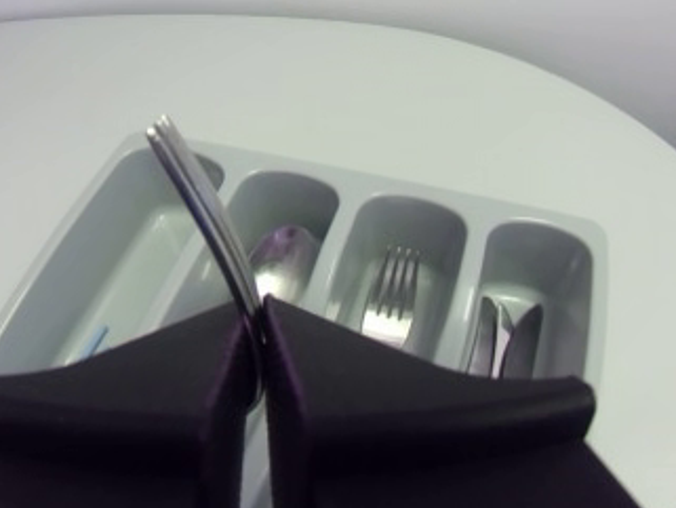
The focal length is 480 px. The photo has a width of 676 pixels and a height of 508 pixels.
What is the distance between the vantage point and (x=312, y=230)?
26.3cm

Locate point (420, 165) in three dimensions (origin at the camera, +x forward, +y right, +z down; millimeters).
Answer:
(327, 58, -60)

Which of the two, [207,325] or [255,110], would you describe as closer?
[207,325]

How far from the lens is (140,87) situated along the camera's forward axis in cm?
41.0

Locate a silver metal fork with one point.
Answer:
(194, 197)

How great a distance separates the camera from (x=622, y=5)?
1.145ft

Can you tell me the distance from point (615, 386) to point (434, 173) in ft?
0.60

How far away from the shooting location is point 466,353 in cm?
22.4

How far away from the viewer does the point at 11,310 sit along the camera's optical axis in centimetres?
21.1

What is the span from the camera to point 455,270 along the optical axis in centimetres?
22.1

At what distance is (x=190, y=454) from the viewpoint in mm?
40

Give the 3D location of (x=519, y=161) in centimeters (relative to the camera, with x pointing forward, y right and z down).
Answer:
(32.3, 13.2, -6.2)

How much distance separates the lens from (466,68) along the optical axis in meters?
0.39

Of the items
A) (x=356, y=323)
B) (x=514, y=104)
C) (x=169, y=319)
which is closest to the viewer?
(x=169, y=319)

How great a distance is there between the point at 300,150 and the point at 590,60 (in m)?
0.32

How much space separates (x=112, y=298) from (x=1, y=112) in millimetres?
321

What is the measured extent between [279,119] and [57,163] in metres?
0.20

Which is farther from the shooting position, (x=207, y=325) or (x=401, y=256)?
(x=401, y=256)
